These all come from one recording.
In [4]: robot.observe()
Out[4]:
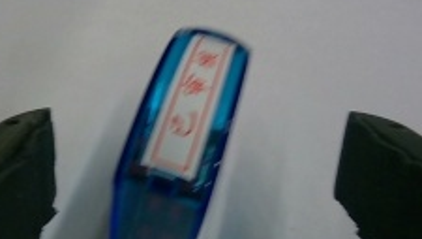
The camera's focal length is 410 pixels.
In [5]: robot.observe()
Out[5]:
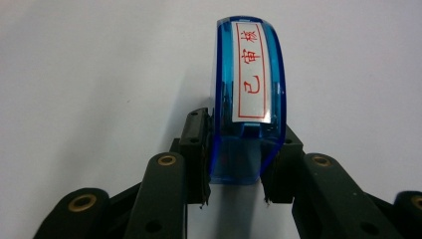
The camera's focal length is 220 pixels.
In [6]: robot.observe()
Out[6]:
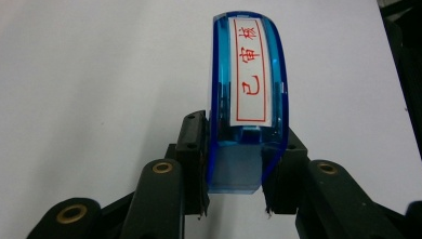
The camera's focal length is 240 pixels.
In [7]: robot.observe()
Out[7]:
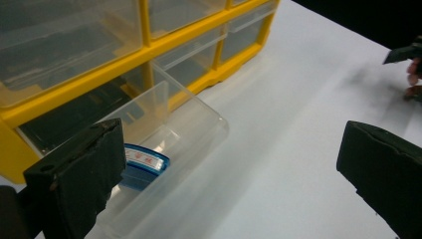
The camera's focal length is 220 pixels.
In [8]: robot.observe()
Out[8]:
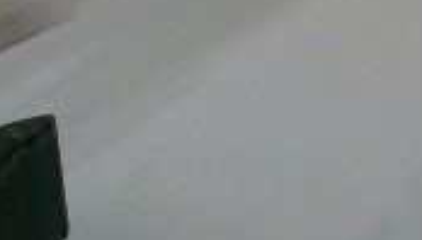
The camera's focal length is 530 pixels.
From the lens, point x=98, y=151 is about 191mm away.
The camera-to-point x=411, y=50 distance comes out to 250mm.
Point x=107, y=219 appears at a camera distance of 173mm.
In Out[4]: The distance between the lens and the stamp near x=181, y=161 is 77mm.
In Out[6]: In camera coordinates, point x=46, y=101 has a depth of 147mm.
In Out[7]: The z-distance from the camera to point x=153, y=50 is 200mm.
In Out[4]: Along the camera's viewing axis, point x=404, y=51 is 203mm out.
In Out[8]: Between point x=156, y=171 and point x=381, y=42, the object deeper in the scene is point x=381, y=42.
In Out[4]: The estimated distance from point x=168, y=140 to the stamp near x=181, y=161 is 5mm.
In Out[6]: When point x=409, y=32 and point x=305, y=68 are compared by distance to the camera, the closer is point x=305, y=68.
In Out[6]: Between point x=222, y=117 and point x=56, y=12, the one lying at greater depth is point x=56, y=12.
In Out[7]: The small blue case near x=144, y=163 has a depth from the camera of 172mm.
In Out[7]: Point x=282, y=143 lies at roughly 305mm from the camera.
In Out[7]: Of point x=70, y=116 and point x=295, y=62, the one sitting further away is point x=295, y=62.
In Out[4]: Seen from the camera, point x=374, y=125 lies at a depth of 91mm.
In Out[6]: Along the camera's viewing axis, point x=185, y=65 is 175mm out.
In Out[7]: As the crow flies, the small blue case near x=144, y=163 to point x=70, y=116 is 138mm.
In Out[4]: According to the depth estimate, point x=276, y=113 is 165mm from the camera.
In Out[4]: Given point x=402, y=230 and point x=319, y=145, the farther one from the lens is point x=319, y=145.
